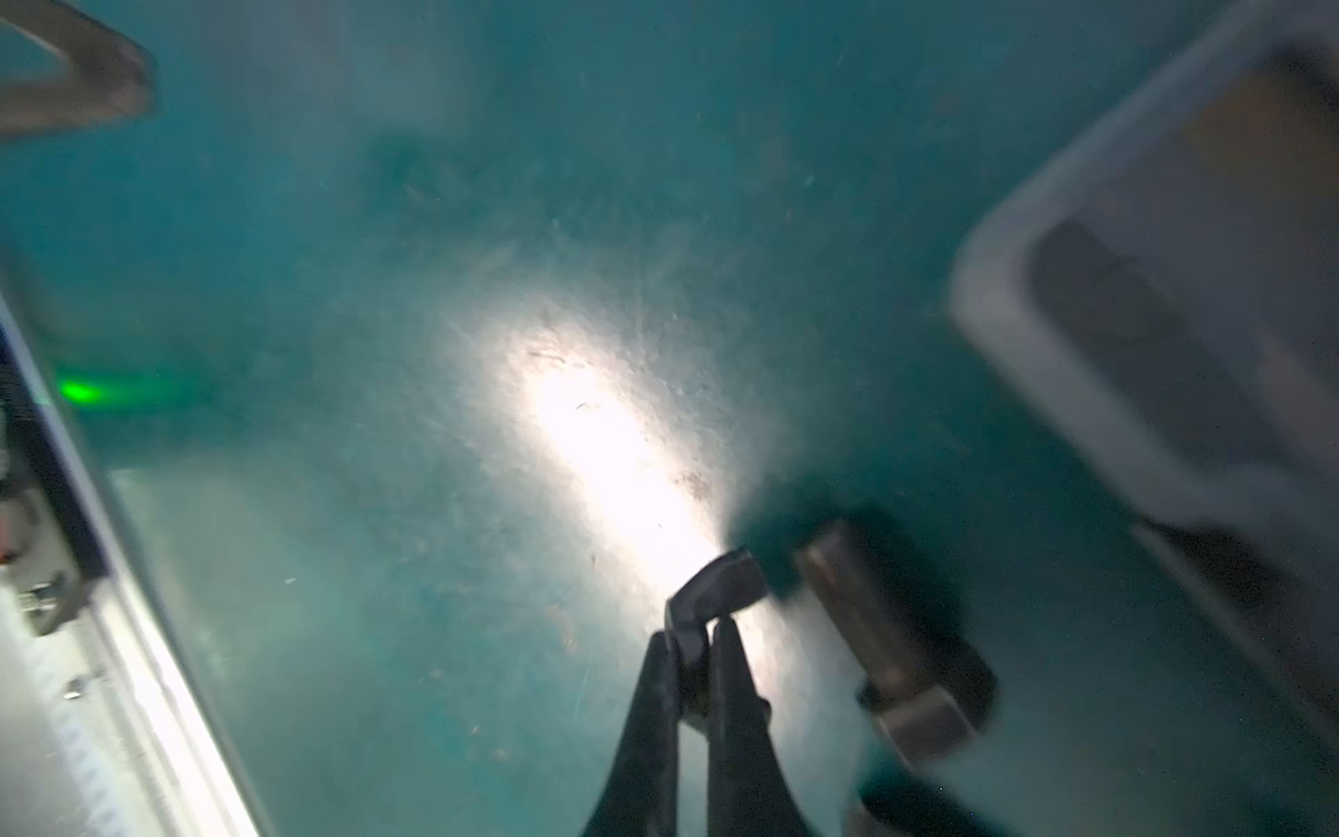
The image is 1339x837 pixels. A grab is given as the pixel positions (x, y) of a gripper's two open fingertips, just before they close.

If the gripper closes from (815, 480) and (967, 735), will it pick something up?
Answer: Yes

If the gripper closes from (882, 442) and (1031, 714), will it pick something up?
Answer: No

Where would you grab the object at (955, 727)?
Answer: [[797, 677], [946, 546]]

